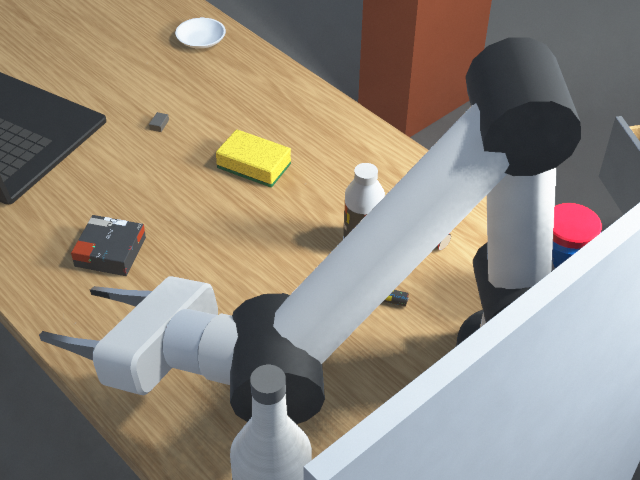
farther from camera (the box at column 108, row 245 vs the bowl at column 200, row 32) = the bowl
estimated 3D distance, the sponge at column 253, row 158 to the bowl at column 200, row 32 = 37 cm
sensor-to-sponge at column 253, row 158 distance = 146 cm
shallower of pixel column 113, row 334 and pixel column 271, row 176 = pixel column 113, row 334
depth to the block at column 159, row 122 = 154 cm
